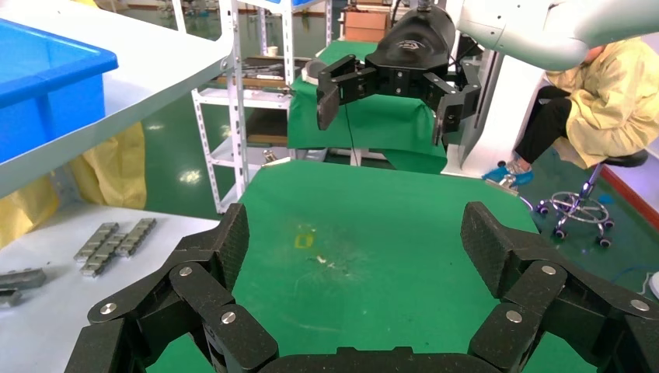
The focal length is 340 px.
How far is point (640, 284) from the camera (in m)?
1.80
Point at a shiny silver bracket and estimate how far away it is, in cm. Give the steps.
Location: (108, 228)
Endpoints: (76, 260), (114, 222)
Apparent span = sqrt((114 - 76)^2 + (260 - 222)^2) = 54 px
Physical span ≈ 11.2 cm
Distance from the camera = focal length * physical span / apparent span = 340 * 11.2 / 54 = 70.5 cm
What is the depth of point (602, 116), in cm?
157.4
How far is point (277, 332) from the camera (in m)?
0.45
